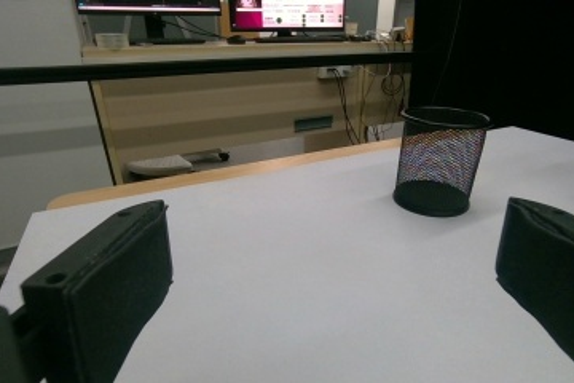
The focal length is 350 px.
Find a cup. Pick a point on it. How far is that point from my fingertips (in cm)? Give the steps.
Where the fingertips would meet: pixel (328, 211), depth: about 11.2 cm
Cup: pixel (440, 160), depth: about 33.6 cm
Ahead = object depth - fingertip depth = 33.6 - 11.2 = 22.4 cm
Right of the fingertips: about 13.1 cm
Down from the fingertips: about -3.6 cm
Distance = sqrt(ahead^2 + right^2 + down^2) = sqrt(22.4^2 + 13.1^2 + (-3.6)^2) = 26.2 cm
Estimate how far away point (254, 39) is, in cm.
170.8
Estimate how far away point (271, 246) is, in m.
0.310
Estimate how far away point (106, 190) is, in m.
0.461
